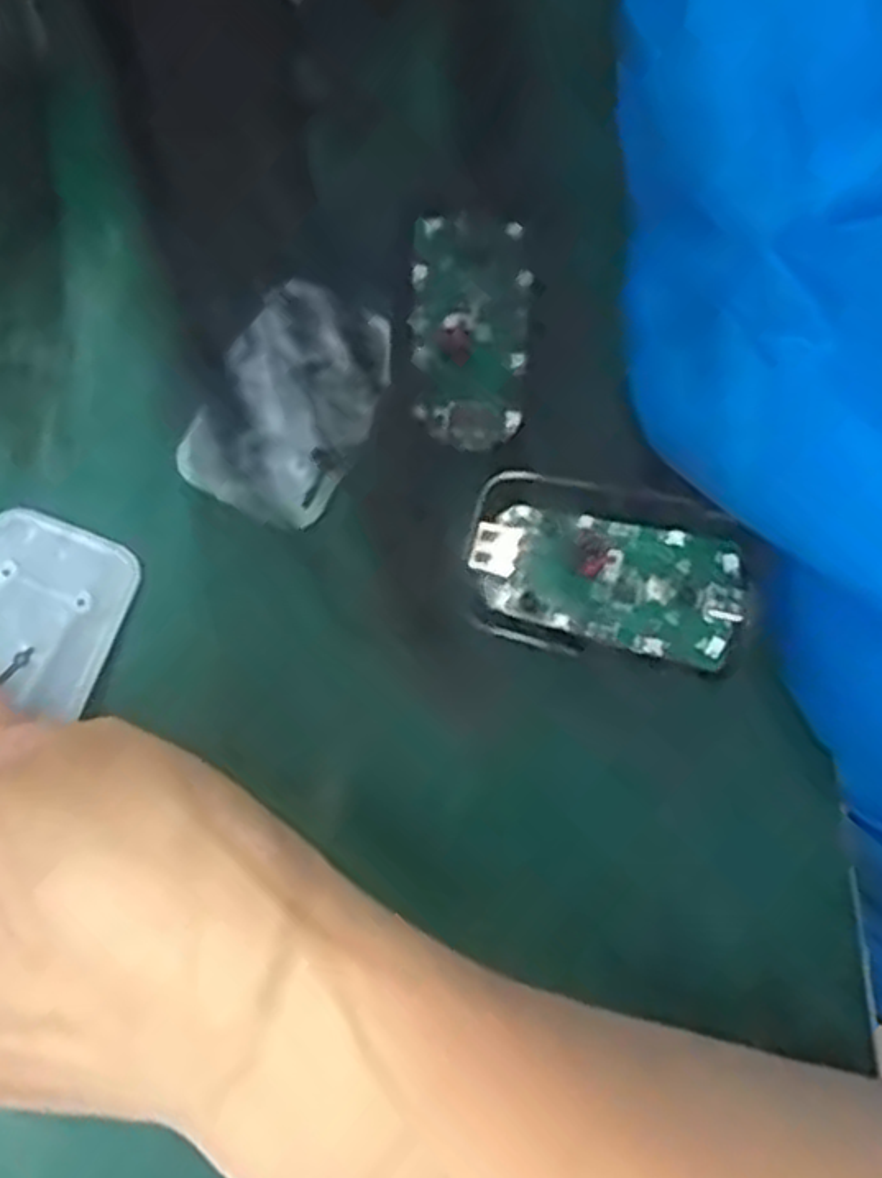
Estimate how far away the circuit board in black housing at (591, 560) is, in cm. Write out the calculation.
Edges: (464, 545), (756, 598)
True span ≈ 7.3 cm
Apparent span = √((756 - 464)² + (598 - 545)²) = 297 px
Focal length ≈ 1090 px
Distance from the camera = focal length · true span / apparent span = 1090 · 7.3 / 297 = 26.8 cm
